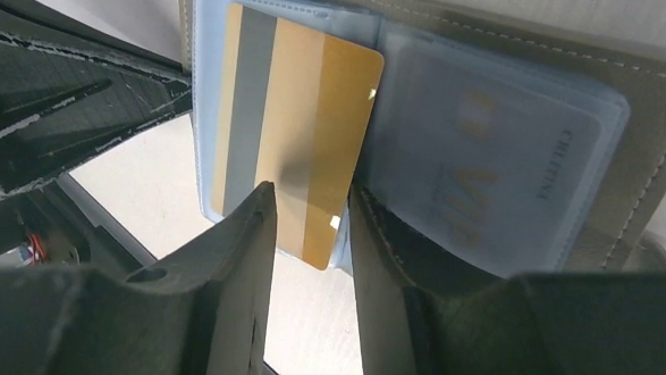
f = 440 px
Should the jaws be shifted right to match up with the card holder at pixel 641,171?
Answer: Yep.
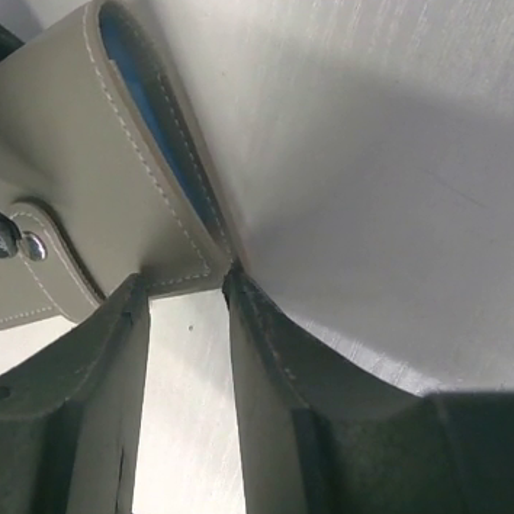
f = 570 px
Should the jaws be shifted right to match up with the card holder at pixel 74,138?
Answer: Nope.
